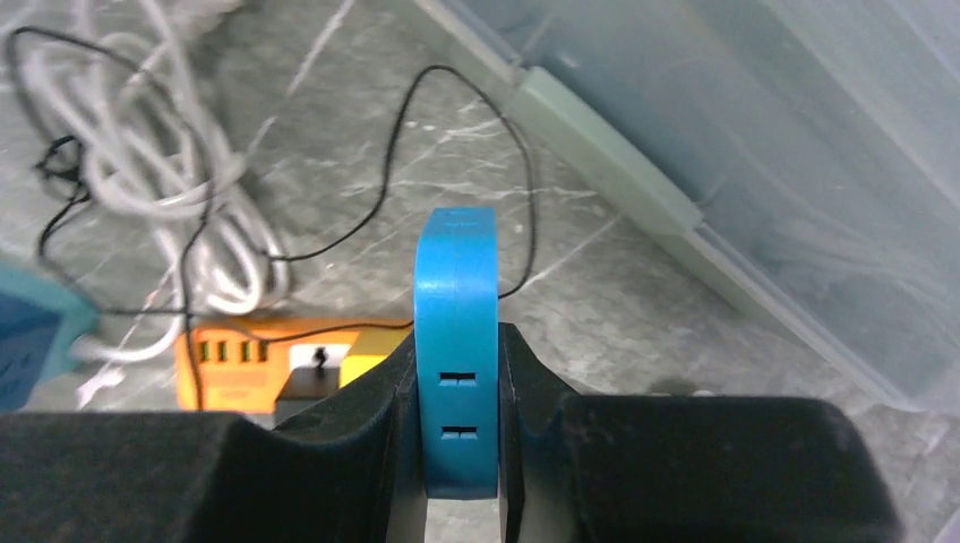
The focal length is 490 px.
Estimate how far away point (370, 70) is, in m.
0.295
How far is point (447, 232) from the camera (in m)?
0.105
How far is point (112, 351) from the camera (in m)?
0.282
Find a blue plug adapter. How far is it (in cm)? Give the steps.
Position in the image: (456, 306)
Edge pixels: (416, 353), (497, 353)
Size in the image = 497 - 416 = 81 px
Physical size: about 1.6 cm
Depth = focal length * physical size / size in the image = 490 * 1.6 / 81 = 9.7 cm
